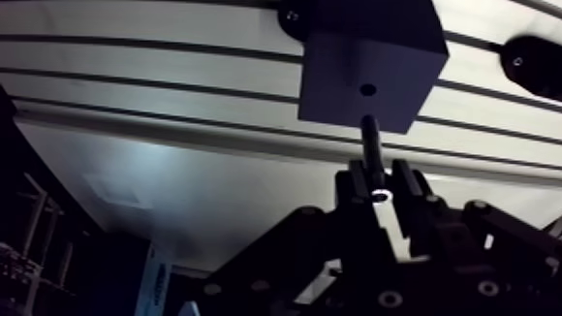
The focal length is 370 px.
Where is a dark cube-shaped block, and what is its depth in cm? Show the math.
Position in the image: (376, 49)
Edges: (305, 42), (446, 60)
Size in pixels = sqrt((446 - 305)^2 + (60 - 42)^2) = 142 px
True size: about 7.6 cm
Distance = focal length * true size / size in pixels = 370 * 7.6 / 142 = 19.8 cm
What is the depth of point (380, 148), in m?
0.184
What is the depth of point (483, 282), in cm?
8.2
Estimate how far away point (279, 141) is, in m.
0.387
